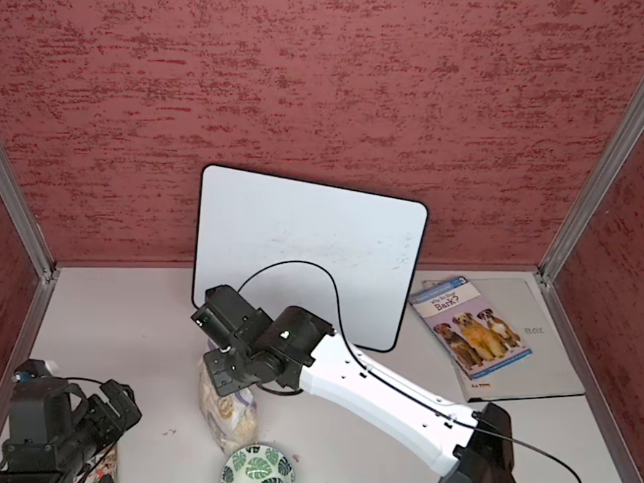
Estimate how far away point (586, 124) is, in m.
1.00
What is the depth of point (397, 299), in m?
0.97
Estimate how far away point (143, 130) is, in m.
1.00
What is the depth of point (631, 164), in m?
1.00
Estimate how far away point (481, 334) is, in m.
1.08
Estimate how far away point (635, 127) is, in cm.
97.6
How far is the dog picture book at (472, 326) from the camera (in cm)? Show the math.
Physical size: about 21.4 cm
Endpoints: (441, 285), (502, 366)
Apparent size = sqrt((502 - 441)^2 + (366 - 285)^2) = 101 px
Focal length: about 530 px
Distance = focal length * physical size / apparent size = 530 * 21.4 / 101 = 112.3 cm
